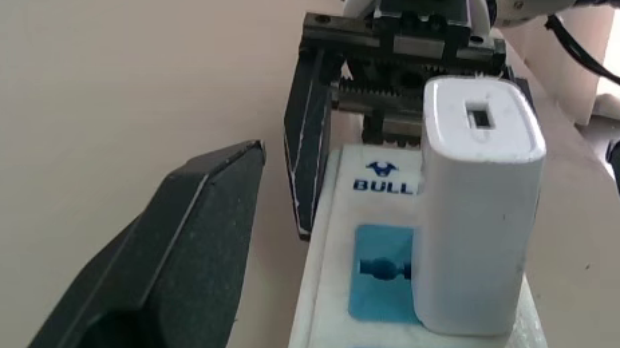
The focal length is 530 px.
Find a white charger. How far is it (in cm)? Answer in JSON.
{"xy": [481, 198], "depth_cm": 10.7}
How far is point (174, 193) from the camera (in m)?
0.075
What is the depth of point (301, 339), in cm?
11.8
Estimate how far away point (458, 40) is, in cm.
20.1
